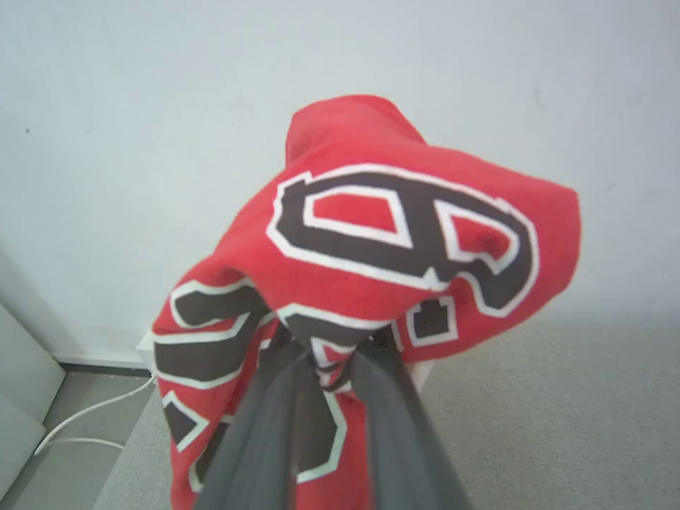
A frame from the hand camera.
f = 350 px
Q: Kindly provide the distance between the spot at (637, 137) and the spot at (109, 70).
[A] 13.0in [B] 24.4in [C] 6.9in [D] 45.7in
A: B
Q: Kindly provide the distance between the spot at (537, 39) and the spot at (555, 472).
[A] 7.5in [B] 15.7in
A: B
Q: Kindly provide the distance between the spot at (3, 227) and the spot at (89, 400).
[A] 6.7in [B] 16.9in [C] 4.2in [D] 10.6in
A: B
